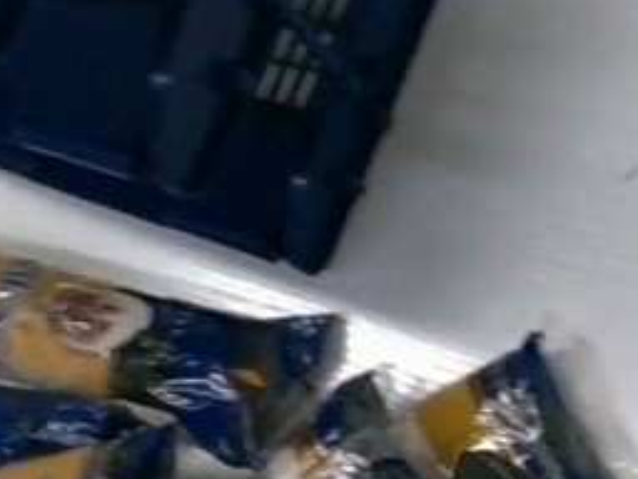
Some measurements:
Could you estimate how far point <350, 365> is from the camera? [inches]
~16.0 in.
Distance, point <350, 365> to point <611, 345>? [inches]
~4.0 in.
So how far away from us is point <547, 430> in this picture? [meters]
~0.344 m.
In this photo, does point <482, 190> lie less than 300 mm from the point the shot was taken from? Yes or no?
No.
